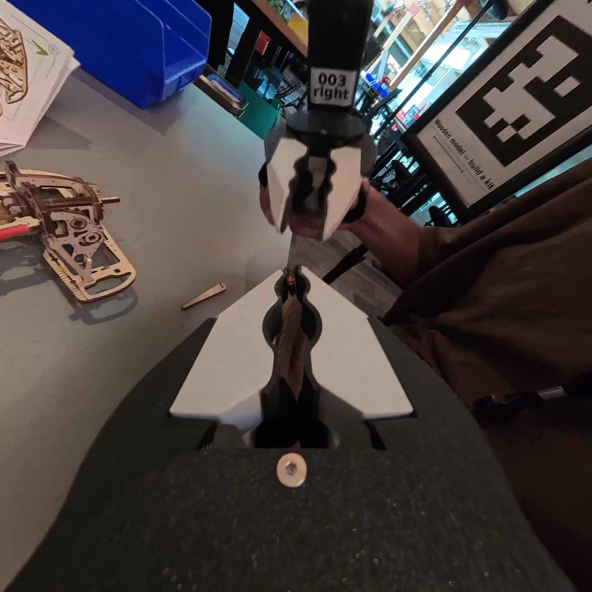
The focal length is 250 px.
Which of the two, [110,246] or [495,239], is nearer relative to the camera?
[110,246]

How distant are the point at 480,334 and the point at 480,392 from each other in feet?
0.179

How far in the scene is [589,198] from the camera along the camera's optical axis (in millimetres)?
228

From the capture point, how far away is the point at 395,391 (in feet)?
0.228

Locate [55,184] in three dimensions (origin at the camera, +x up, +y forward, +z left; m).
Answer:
(0.072, 0.163, 0.157)

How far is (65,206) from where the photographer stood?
155 mm

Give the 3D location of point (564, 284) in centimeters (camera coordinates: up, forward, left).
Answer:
(0.9, 20.5, -22.0)

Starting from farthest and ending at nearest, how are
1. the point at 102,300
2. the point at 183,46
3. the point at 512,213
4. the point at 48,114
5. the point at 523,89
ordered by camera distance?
the point at 183,46, the point at 523,89, the point at 512,213, the point at 48,114, the point at 102,300

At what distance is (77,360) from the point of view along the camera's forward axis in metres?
0.156

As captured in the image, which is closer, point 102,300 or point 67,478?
point 67,478

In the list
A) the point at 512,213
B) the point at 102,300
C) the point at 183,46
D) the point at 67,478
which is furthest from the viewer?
the point at 183,46

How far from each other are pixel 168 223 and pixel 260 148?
1.062 feet

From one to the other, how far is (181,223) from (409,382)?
10.59 inches

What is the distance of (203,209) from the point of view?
11.83 inches

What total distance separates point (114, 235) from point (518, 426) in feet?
1.204

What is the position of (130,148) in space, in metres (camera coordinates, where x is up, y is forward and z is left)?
(0.165, 0.280, 0.186)

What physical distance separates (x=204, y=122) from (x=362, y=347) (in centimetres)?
48.1

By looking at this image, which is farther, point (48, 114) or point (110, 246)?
point (48, 114)

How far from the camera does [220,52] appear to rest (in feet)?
5.163

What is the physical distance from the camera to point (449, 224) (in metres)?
2.377

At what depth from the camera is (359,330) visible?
0.299 feet

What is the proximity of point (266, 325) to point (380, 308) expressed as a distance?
195.6 centimetres

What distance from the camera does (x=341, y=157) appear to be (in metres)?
0.200
